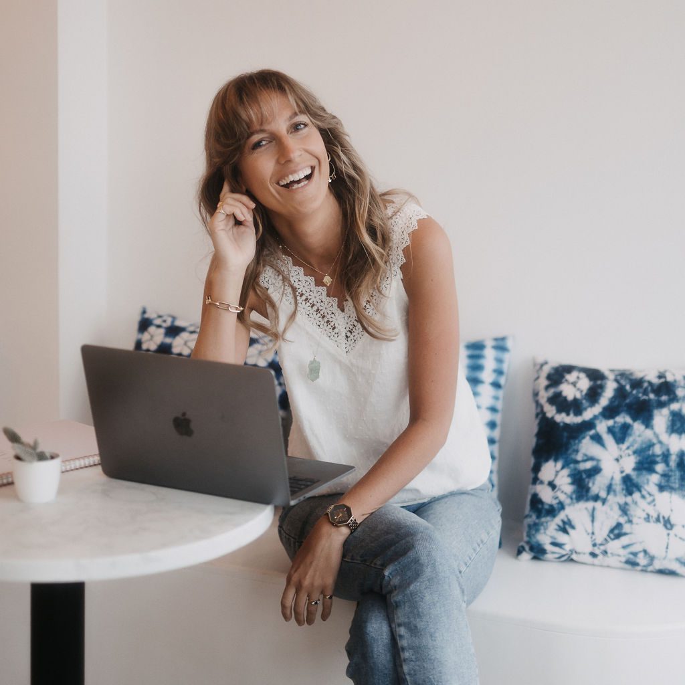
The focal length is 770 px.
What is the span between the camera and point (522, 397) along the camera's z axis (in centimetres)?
206

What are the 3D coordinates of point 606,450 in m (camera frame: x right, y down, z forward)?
(0.60, 0.24, 1.75)

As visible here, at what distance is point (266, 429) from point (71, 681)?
1.67 feet

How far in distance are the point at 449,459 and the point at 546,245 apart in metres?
0.74

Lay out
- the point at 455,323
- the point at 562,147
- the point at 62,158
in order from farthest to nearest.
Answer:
the point at 62,158, the point at 562,147, the point at 455,323

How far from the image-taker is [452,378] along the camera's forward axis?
1.45 meters

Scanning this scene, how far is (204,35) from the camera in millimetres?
2334

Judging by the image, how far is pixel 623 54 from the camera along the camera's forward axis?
6.21 feet

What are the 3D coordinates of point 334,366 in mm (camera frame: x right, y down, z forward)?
(-16, 50, 1571)

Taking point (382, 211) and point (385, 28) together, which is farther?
point (385, 28)

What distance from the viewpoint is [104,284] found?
2.55m

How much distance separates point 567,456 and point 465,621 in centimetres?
69

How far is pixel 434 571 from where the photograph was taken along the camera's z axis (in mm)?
1190

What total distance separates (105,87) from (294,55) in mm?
677

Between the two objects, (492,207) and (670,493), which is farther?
(492,207)

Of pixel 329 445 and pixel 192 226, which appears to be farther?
pixel 192 226

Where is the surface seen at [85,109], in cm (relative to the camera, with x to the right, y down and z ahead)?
(-80, -73, 240)

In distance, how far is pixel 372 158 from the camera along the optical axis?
2.16 meters

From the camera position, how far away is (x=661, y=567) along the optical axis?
1.65 metres

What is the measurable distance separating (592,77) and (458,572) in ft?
4.32

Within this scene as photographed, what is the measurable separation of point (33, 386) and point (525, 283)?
1574 millimetres

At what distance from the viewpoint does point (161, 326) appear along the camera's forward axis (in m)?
2.32

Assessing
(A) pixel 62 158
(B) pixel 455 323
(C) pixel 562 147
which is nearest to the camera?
(B) pixel 455 323
